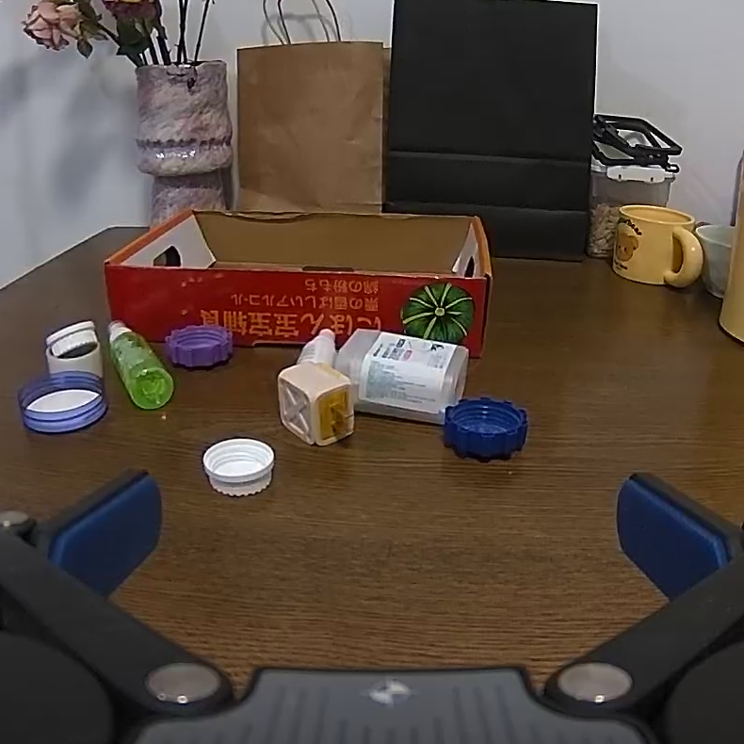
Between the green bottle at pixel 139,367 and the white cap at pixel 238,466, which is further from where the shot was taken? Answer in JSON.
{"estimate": "green bottle"}

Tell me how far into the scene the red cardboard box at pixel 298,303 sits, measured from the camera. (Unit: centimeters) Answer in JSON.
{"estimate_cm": 57}

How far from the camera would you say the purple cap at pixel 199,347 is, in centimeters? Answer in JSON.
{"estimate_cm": 53}

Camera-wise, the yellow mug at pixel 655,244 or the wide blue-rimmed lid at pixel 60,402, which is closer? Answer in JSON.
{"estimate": "wide blue-rimmed lid"}

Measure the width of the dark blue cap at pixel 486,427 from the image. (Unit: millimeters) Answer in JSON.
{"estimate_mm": 53}

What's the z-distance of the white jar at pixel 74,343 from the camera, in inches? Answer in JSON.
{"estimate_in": 19}

